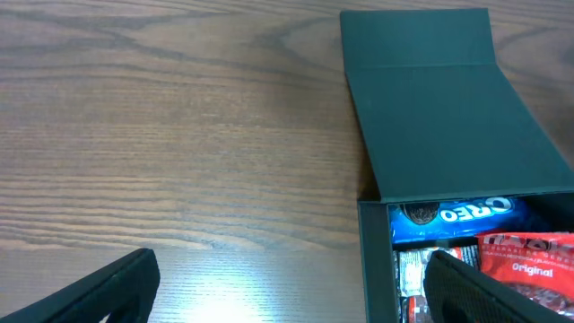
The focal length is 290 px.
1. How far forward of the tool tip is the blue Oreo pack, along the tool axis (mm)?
176
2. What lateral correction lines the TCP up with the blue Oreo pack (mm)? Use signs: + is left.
-151
